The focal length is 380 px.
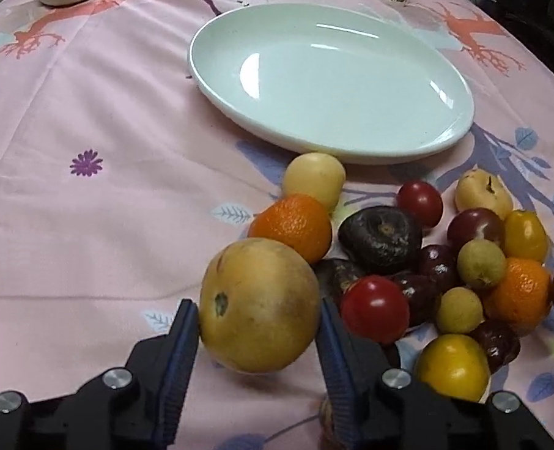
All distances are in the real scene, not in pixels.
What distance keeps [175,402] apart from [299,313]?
4.3 cm

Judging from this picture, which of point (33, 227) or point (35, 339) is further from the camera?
point (33, 227)

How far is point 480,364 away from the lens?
152 mm

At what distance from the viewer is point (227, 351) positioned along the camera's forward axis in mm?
107

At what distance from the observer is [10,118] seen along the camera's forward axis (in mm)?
264

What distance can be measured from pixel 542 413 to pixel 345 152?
0.648 ft

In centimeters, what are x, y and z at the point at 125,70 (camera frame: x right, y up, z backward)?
(-14.5, 14.9, -31.9)

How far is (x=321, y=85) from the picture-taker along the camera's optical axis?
319 millimetres

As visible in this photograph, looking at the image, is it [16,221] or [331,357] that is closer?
[331,357]

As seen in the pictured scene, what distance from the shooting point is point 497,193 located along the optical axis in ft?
0.76

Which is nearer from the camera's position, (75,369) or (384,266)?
(75,369)

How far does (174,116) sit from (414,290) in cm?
21.7

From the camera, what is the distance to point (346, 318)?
0.15 meters

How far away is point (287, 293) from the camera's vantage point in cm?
10.7

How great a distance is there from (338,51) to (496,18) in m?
1.20

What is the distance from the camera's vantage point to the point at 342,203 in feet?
0.80

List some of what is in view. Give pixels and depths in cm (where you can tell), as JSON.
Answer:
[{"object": "empty white plate", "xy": [438, 130]}, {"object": "pink tablecloth", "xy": [72, 118], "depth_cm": 27.1}, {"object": "tan pear", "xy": [260, 304], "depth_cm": 10.4}]

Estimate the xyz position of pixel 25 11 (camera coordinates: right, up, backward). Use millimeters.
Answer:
(-383, 327, -413)
